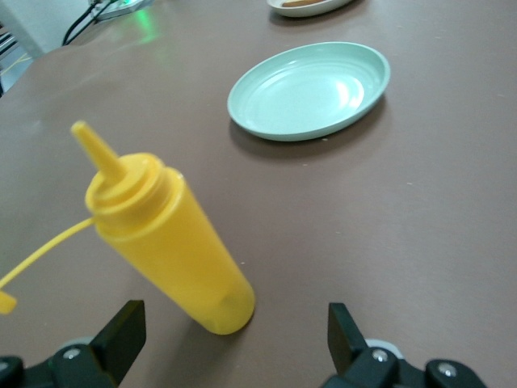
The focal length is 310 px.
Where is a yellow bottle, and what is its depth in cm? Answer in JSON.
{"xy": [144, 208], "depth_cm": 13.3}
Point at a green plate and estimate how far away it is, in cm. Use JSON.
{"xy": [308, 92], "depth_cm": 40.7}
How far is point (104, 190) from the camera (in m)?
0.134
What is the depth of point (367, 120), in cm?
35.0
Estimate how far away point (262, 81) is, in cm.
44.7
